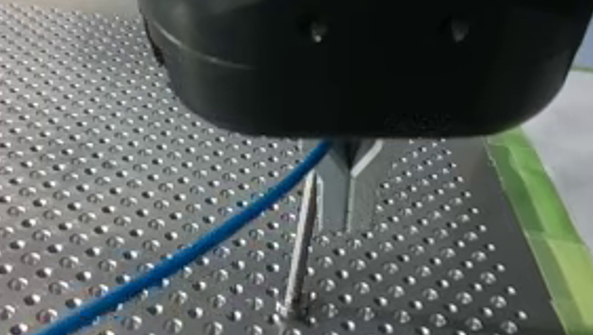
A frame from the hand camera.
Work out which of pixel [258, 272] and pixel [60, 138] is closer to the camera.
pixel [258, 272]
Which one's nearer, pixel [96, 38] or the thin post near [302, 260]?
thin post near [302, 260]
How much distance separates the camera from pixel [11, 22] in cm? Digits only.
60.8
